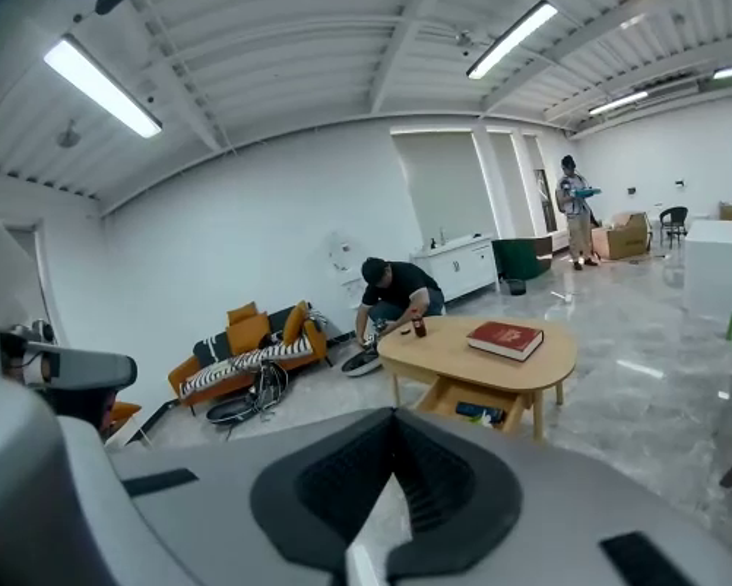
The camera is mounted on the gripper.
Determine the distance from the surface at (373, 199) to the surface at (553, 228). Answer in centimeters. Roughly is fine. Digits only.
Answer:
397
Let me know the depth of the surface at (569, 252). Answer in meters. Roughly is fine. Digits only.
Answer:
3.26
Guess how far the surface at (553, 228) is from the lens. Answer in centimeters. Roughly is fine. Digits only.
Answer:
363
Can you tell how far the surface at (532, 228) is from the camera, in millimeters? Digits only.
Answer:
3499
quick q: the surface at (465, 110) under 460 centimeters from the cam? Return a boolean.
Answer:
True
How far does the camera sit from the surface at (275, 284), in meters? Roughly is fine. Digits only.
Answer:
2.65
